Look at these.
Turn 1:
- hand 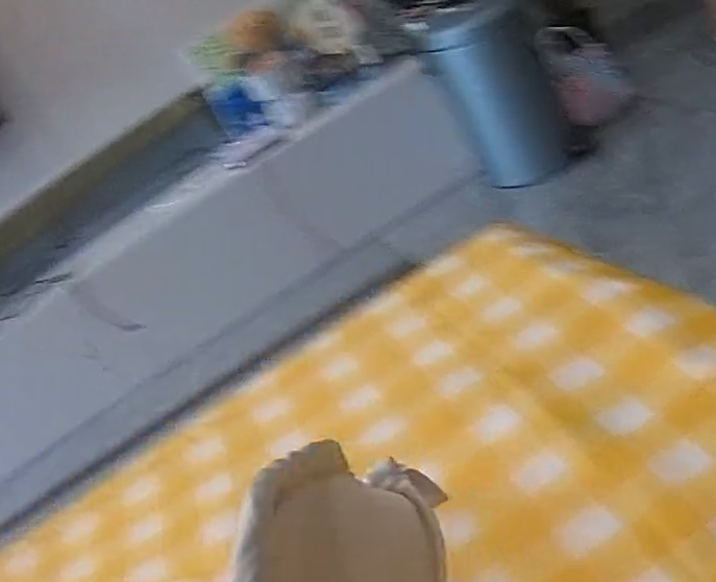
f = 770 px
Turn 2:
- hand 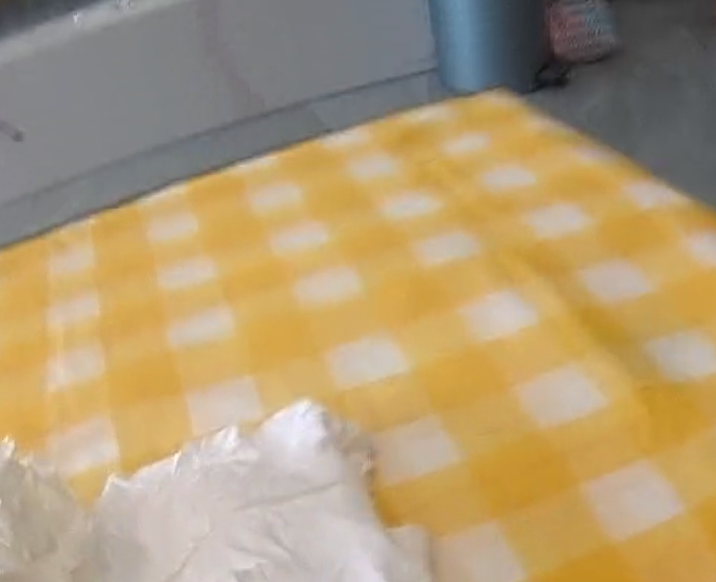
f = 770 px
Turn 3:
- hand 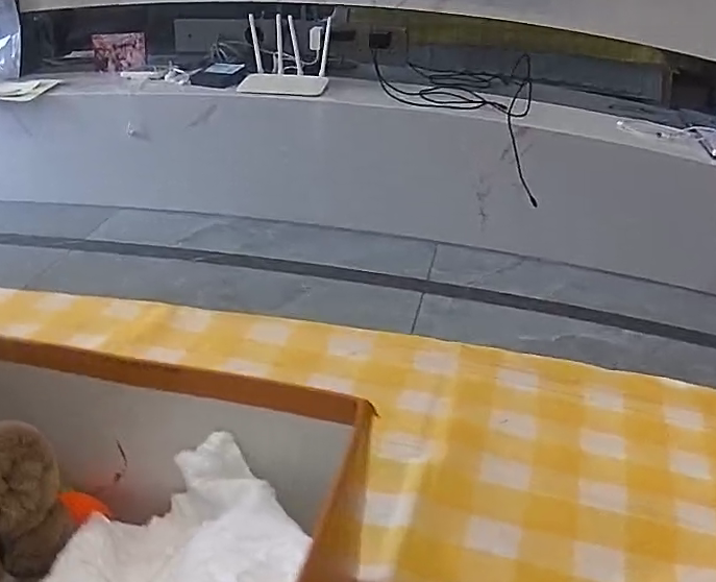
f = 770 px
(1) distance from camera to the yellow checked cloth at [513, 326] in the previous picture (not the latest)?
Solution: Around 1.0ft
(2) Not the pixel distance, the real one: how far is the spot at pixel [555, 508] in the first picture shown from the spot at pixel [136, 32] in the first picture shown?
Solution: Around 5.3ft
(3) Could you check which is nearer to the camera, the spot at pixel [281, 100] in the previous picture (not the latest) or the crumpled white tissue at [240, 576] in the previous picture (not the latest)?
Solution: The crumpled white tissue at [240, 576] in the previous picture (not the latest)
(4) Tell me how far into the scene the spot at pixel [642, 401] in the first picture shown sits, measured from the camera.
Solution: Around 1.3ft
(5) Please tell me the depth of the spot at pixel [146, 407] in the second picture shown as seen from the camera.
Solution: Around 1.0ft
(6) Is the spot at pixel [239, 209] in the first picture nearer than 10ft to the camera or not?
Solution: Yes
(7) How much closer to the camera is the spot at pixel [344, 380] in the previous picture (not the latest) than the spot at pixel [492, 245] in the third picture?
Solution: 4.4ft
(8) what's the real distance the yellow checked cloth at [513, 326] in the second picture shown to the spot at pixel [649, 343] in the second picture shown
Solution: Around 0.2ft
